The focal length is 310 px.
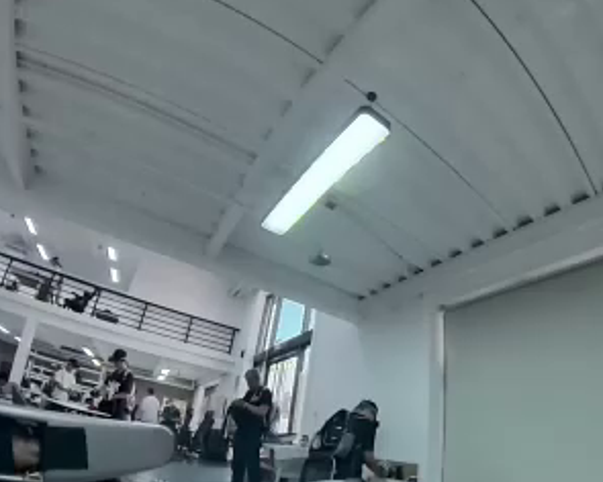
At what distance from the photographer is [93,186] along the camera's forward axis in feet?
8.58

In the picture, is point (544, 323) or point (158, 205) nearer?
point (544, 323)

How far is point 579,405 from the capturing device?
4.316 ft

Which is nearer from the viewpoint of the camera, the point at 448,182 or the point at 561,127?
the point at 561,127

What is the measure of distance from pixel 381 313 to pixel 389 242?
1.07m

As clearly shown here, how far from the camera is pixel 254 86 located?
173.4 centimetres

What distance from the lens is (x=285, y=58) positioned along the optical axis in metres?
1.58

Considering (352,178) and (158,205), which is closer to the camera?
(352,178)

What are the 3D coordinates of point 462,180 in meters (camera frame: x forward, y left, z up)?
(1.960, -1.060, 0.454)

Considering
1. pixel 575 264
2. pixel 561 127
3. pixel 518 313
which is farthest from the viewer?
pixel 518 313

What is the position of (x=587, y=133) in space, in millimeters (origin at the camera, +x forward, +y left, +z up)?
(1390, -1601, 762)

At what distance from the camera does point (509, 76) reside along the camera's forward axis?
135.5 cm

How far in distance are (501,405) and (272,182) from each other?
2.43 m

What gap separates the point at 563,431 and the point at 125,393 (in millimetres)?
4739

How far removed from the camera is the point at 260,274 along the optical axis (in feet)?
10.41

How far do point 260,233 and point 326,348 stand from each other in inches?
79.22

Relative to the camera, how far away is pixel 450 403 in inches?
86.99

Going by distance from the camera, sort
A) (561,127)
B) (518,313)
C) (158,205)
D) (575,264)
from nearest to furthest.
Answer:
(561,127), (575,264), (518,313), (158,205)

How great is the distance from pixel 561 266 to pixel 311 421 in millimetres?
3400

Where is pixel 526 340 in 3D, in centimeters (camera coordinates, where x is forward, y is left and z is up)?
(189.7, -172.6, -68.6)

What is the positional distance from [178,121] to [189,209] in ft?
2.94

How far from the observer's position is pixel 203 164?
2281mm

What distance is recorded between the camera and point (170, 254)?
2890 millimetres
